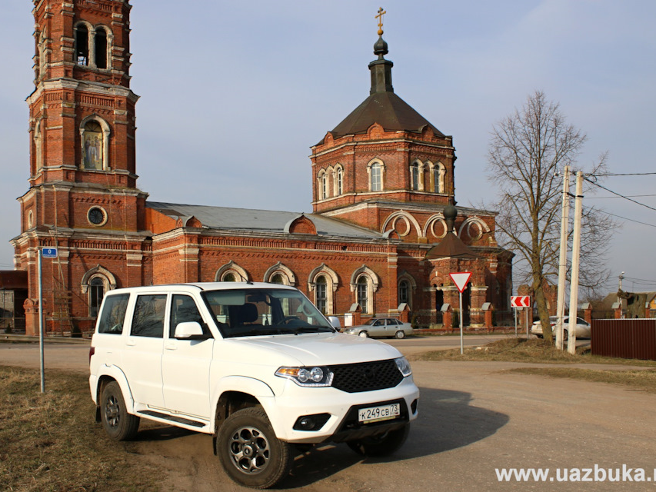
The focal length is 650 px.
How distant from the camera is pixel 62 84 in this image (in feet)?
107

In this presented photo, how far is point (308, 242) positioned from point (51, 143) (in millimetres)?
14258

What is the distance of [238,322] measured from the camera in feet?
22.1

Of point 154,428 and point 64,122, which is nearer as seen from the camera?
point 154,428

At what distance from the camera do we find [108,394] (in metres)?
8.05

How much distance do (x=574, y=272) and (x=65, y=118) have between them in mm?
25331

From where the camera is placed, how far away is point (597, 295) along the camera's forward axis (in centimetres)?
2504

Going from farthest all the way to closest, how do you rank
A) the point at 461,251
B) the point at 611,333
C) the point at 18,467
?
the point at 461,251 > the point at 611,333 > the point at 18,467

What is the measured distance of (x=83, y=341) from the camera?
29.0 meters

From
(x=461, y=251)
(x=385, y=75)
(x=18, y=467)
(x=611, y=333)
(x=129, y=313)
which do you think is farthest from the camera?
(x=385, y=75)

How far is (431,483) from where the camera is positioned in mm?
5853

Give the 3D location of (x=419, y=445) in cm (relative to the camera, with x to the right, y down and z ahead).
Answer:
(103, 225, 737)

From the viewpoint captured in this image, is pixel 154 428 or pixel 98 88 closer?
pixel 154 428

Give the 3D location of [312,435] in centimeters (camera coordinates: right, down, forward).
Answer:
(-13, 165, 568)

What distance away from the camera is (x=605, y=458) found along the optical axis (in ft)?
21.9

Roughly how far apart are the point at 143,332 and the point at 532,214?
1825cm

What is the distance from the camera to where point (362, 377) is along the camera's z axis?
20.0 feet

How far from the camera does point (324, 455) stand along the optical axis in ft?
23.3

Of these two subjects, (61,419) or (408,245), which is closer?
(61,419)

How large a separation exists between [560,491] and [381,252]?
33.9m

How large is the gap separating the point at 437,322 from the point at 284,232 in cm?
1245

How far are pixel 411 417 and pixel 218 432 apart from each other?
1878 mm

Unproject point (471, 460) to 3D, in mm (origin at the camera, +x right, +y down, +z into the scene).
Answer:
(1455, 2179, 6671)
